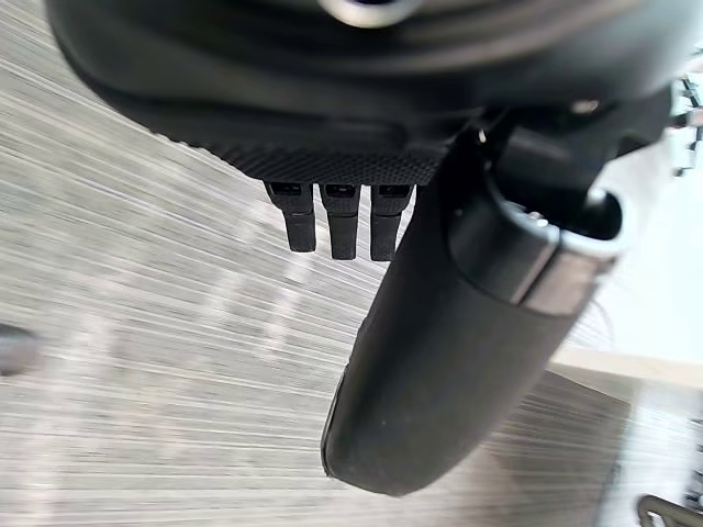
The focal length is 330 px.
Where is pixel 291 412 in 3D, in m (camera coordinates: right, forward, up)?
(-0.162, 0.697, -0.284)

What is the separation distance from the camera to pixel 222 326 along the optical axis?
0.612 metres

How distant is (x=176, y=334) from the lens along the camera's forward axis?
1.871ft

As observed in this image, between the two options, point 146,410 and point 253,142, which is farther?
point 146,410

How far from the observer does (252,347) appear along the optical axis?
644mm

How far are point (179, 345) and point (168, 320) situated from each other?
0.048 m

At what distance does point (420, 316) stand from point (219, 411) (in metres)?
0.671

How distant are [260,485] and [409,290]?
0.768m

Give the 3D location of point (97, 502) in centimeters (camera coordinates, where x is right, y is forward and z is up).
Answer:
(-43.7, 52.1, -36.2)

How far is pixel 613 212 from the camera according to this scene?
0.053 metres

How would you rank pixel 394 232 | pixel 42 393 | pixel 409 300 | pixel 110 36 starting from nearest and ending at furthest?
pixel 110 36
pixel 409 300
pixel 394 232
pixel 42 393

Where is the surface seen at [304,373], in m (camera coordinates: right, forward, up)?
(-0.137, 0.711, -0.207)

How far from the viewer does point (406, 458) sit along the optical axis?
3.17 inches

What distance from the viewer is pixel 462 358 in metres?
0.063

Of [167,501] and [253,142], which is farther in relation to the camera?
[167,501]

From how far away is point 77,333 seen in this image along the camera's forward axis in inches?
19.38

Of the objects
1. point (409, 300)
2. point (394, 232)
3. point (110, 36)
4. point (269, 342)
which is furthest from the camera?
point (269, 342)

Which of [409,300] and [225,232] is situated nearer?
[409,300]

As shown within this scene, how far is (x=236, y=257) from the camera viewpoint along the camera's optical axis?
0.620m

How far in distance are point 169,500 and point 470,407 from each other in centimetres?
73.0

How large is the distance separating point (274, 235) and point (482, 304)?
64.4 cm

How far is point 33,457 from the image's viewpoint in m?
0.473

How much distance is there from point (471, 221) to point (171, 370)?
0.648 metres
